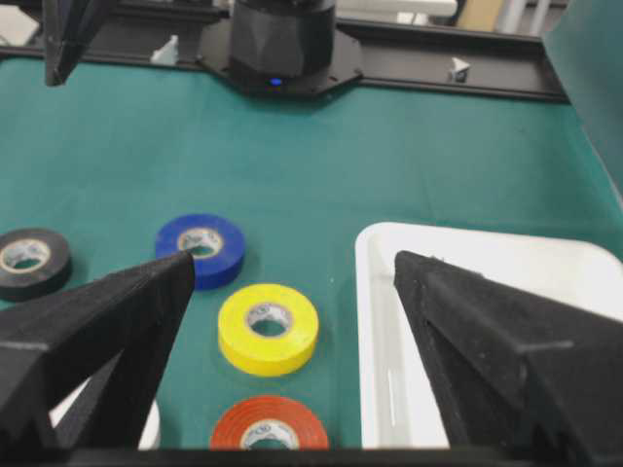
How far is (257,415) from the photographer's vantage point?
410mm

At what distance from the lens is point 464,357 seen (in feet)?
0.361

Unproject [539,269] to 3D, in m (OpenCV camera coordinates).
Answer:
(0.197, 0.023, 0.537)

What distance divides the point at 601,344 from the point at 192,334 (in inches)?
16.12

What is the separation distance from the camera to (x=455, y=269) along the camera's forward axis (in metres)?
0.131

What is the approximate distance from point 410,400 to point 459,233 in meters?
0.152

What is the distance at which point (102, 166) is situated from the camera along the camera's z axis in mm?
614

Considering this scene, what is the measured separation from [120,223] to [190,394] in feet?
0.631

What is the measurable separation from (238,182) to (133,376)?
19.82 inches

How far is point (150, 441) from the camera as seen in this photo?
0.384 metres

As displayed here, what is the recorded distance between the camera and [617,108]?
67.3cm

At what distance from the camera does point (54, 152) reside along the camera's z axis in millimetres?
623

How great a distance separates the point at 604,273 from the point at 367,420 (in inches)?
10.31

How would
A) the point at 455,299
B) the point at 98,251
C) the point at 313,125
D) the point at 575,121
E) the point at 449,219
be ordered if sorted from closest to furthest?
the point at 455,299
the point at 98,251
the point at 449,219
the point at 313,125
the point at 575,121

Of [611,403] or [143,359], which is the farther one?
[143,359]

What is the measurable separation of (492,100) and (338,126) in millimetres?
230

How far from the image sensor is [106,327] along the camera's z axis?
0.336ft

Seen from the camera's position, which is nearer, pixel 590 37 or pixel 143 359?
pixel 143 359

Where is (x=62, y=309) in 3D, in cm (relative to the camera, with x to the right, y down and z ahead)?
(-4.1, 1.1, 10.4)

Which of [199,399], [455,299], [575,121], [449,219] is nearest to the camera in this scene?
[455,299]

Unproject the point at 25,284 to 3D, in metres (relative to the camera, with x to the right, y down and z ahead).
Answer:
(-0.210, 0.031, 0.468)

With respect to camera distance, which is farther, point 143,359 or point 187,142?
point 187,142

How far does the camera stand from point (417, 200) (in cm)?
63.2
